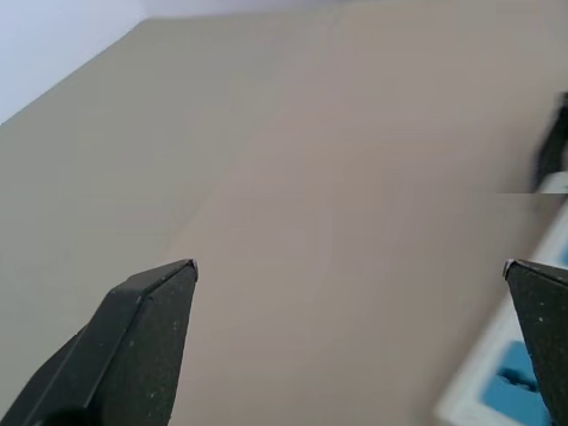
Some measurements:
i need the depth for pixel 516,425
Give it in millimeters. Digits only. 173
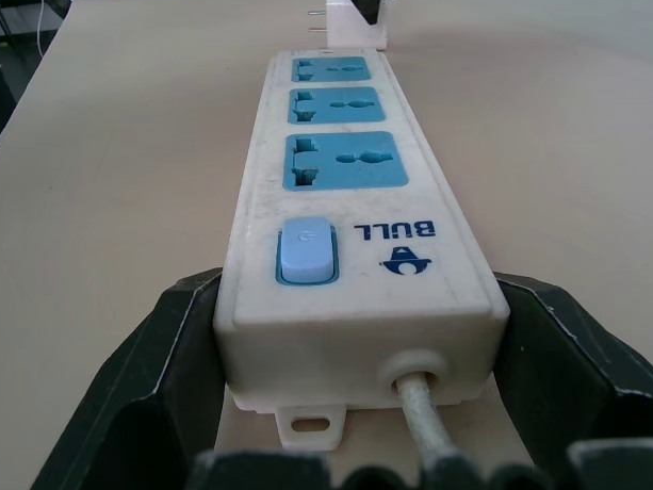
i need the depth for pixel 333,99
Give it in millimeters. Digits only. 154
